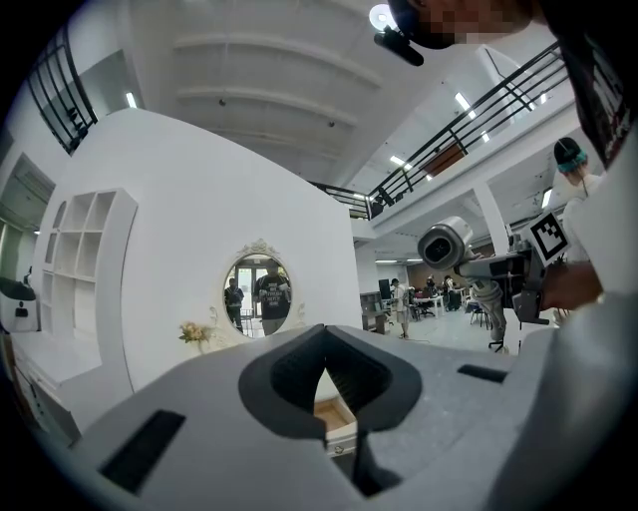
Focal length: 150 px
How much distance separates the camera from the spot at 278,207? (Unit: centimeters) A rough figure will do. 114 centimeters
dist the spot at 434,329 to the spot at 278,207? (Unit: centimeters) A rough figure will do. 500 centimeters
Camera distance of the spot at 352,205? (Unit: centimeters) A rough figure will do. 375 centimeters
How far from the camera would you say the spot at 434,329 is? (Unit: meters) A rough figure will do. 3.44 meters
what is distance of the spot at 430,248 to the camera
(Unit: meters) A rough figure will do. 0.21 meters
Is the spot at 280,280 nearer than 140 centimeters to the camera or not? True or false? true
